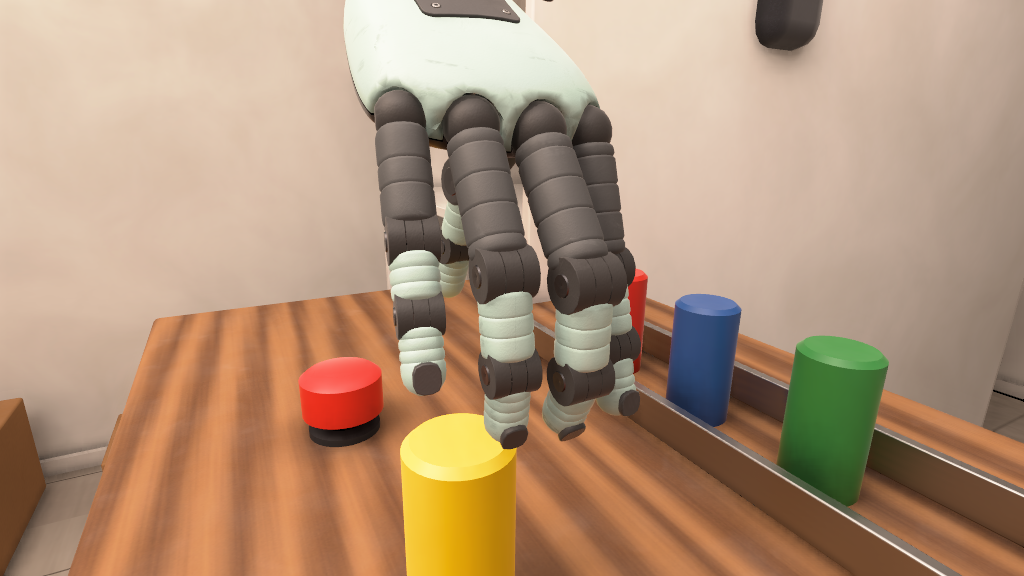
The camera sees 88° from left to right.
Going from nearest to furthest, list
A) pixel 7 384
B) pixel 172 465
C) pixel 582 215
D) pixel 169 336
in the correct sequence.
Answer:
pixel 582 215 < pixel 172 465 < pixel 169 336 < pixel 7 384

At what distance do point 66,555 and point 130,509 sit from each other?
1.401 metres

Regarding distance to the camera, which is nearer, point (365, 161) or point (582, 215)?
point (582, 215)

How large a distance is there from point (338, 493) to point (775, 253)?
97.4 centimetres

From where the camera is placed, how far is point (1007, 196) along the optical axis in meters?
1.490

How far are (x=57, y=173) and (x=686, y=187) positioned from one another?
1697 millimetres

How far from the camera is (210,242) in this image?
1.726 m

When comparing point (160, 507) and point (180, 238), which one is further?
point (180, 238)

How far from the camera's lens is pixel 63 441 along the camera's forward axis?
5.487 ft

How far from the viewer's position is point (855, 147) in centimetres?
110.8

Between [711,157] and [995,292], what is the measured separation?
52.55 inches

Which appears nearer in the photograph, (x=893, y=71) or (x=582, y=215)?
(x=582, y=215)

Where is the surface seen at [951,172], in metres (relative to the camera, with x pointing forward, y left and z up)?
(1.315, -1.086, 0.285)

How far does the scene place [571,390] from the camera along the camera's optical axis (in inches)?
5.88

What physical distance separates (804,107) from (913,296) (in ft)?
2.352

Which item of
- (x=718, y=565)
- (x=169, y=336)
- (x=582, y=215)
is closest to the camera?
(x=582, y=215)

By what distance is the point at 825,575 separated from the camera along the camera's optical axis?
0.318m

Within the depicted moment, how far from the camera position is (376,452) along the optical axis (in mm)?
436

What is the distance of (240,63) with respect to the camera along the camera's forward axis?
1642 mm

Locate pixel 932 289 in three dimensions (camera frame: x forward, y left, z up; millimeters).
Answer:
(1420, -1122, -4)

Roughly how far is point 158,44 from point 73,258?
674 millimetres

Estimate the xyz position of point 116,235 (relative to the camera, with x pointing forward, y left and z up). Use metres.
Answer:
(1.604, 1.192, 0.158)

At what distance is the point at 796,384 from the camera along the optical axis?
380 mm
